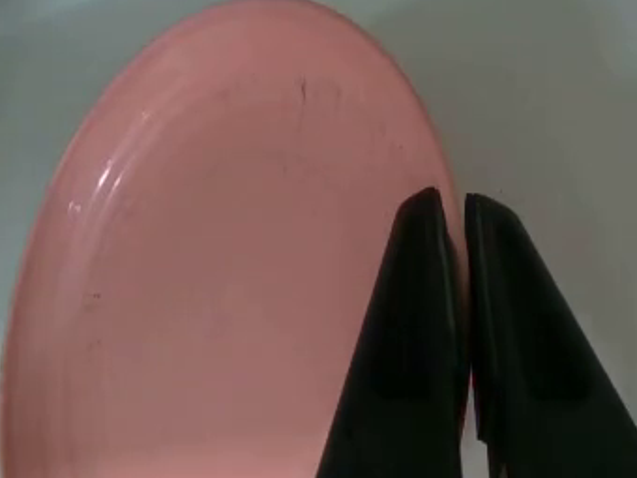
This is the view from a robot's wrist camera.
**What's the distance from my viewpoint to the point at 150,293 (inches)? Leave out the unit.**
7.5

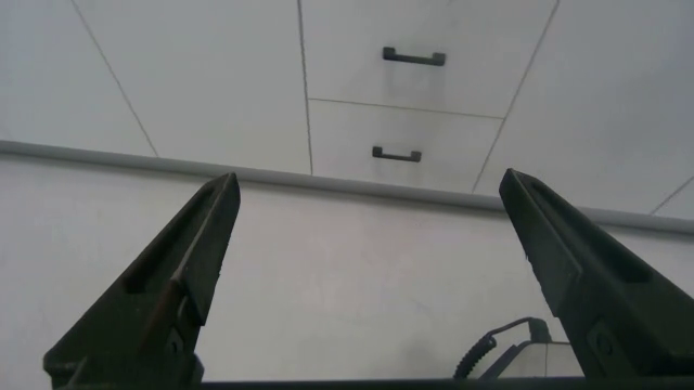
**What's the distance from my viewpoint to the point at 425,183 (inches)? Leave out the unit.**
31.9

